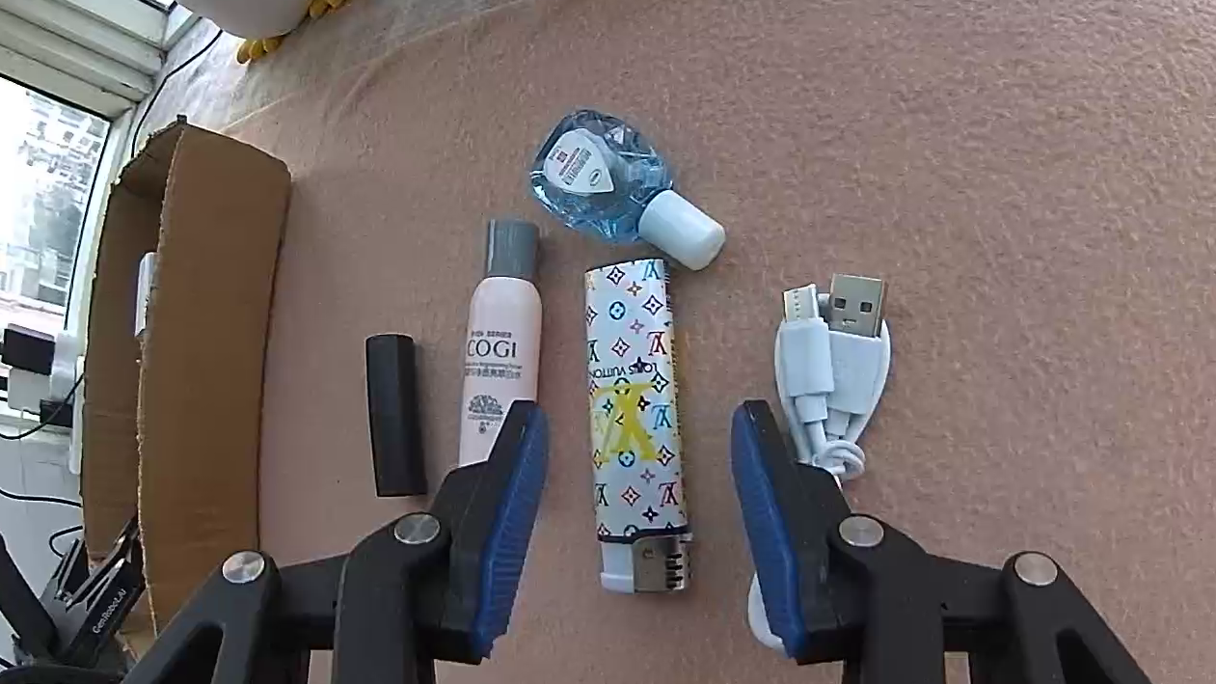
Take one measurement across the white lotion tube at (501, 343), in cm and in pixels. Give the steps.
Physical span ≈ 1.9 cm
Opposite edges: (466, 341), (539, 346)
Span in the image = √((539 − 466)² + (346 − 341)²) = 73 px
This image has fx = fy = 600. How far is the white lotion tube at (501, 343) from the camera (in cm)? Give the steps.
Distance from the camera = focal length × physical span / span in the image = 600 × 1.9 / 73 = 15.6 cm
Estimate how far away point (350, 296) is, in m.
0.21
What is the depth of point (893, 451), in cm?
11.6
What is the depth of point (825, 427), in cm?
11.7
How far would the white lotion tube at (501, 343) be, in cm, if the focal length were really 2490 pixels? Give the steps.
Distance from the camera = focal length × physical span / span in the image = 2490 × 1.9 / 73 = 64.8 cm
